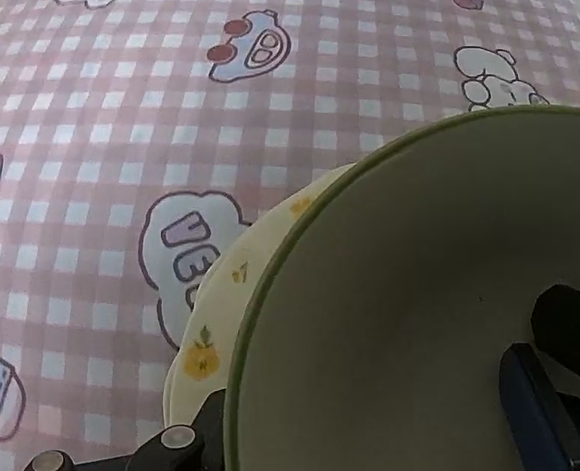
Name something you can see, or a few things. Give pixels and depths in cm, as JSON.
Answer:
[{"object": "cream flowered plate", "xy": [209, 342], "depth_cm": 14.4}, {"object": "pink checked tablecloth", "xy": [103, 123], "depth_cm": 23.0}]

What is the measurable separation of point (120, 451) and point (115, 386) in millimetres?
27

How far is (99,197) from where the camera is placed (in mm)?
212

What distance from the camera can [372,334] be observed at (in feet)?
0.320

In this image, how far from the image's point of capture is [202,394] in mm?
137

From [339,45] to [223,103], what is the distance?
0.080 m

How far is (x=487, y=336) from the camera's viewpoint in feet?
0.351

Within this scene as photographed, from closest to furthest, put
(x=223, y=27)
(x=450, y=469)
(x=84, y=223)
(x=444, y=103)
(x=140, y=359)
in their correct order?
(x=450, y=469) < (x=140, y=359) < (x=84, y=223) < (x=444, y=103) < (x=223, y=27)

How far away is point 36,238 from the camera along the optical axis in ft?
0.660

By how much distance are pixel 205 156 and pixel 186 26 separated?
10.3 cm

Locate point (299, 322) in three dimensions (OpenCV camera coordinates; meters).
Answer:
(0.001, 0.015, 0.081)

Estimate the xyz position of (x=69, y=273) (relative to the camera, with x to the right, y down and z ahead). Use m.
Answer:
(-0.101, 0.017, 0.195)

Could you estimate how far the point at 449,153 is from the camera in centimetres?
8.8

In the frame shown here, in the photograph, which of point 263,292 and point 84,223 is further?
point 84,223

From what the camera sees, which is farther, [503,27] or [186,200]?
[503,27]

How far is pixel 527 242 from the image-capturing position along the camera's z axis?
0.103 metres

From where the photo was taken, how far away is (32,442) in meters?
0.162

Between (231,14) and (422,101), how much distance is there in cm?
13.3
